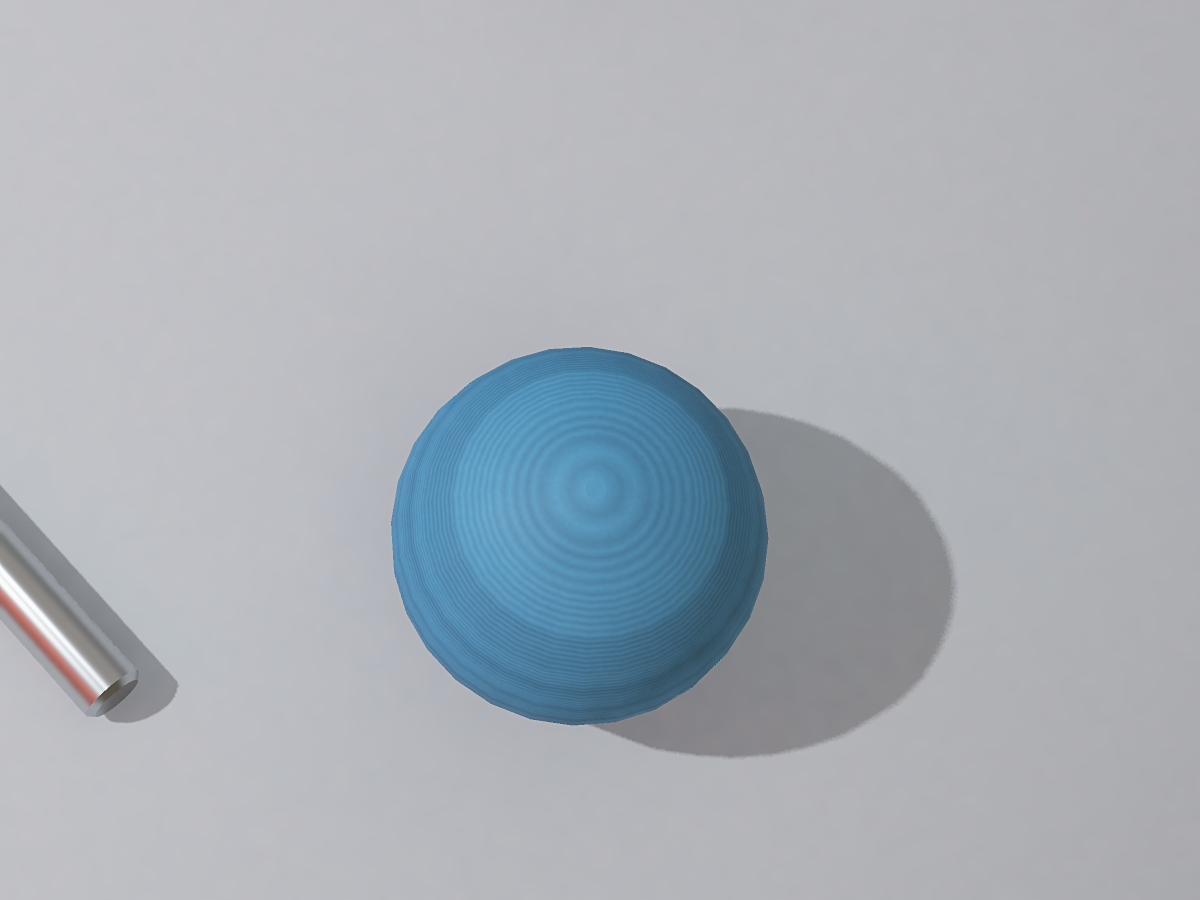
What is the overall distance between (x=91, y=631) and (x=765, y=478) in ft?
0.369

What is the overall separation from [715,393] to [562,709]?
0.074m

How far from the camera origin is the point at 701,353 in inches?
13.34

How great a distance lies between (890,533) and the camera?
0.333m

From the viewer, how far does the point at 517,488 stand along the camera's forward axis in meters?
0.273

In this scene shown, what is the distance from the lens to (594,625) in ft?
0.897

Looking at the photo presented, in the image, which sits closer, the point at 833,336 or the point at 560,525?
the point at 560,525

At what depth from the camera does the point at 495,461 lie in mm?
276

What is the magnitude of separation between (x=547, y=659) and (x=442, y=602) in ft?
0.057

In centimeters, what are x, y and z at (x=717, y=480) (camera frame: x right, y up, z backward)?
(1.7, -0.4, -28.1)

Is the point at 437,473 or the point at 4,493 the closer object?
the point at 437,473

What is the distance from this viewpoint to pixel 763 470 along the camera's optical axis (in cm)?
33.4

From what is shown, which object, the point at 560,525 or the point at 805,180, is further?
the point at 805,180

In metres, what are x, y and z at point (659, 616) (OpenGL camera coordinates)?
(0.008, -0.023, -0.275)

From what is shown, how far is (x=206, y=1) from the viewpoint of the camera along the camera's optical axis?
348 millimetres

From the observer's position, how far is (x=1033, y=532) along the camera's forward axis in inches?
13.22

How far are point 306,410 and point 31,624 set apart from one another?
2.23 inches
